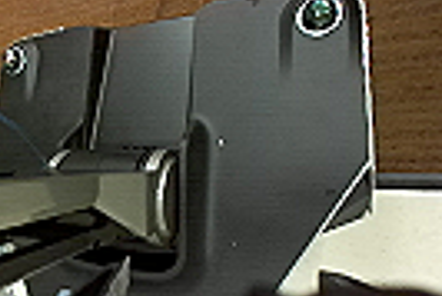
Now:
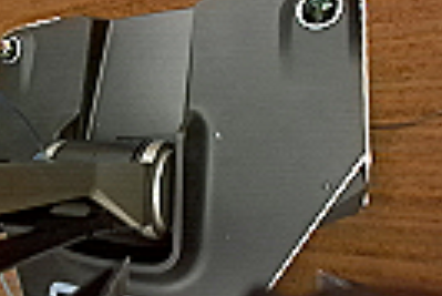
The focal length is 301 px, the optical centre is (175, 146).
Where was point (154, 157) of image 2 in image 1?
[157, 167]
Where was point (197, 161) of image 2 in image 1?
[201, 169]
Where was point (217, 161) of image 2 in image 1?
[221, 168]
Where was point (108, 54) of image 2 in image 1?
[111, 64]
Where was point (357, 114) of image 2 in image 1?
[359, 120]
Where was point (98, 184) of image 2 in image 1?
[102, 195]
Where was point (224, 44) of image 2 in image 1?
[225, 52]
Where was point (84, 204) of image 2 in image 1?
[89, 214]
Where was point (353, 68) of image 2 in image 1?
[355, 74]
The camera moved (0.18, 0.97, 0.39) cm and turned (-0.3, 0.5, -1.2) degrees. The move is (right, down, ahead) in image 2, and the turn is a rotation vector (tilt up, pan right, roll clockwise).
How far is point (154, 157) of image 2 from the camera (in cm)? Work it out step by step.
In image 1: (157, 167)
Lens distortion: small
With the camera's turn undone = (157, 167) rotated by (0.3, -0.5, 1.2) degrees = (154, 165)
Parallax in y = 165 − 157 = 8 px, too small to triangulate
Depth ≈ 35.4 cm
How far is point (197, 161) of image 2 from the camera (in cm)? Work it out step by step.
In image 1: (201, 169)
Lens distortion: small
With the camera's turn undone = (201, 169) rotated by (0.3, -0.5, 1.2) degrees = (198, 168)
Parallax in y = 168 − 161 = 7 px, too small to triangulate
Depth ≈ 40.9 cm
